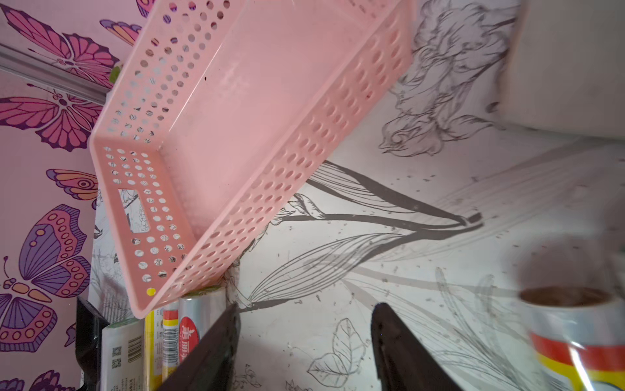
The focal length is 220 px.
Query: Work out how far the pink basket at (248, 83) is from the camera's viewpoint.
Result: 0.283 m
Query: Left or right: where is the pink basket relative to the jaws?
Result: left
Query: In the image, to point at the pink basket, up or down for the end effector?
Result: up
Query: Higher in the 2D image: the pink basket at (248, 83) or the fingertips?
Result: the pink basket at (248, 83)
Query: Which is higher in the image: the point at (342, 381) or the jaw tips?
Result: the jaw tips
